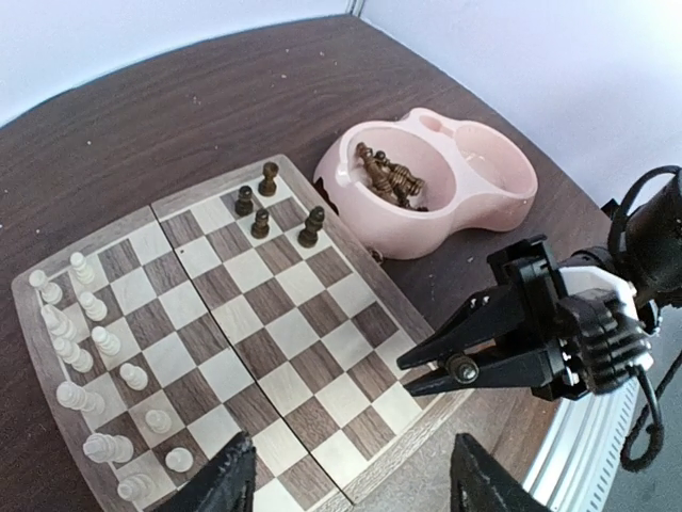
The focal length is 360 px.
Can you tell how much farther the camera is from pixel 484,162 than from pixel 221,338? 23.1 cm.
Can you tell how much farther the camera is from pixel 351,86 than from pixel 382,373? 23.0 cm.
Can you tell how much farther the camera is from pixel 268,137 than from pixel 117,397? 19.2 cm.
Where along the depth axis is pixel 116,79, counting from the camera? 37.6 cm.
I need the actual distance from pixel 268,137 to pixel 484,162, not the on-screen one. 29.7 cm.
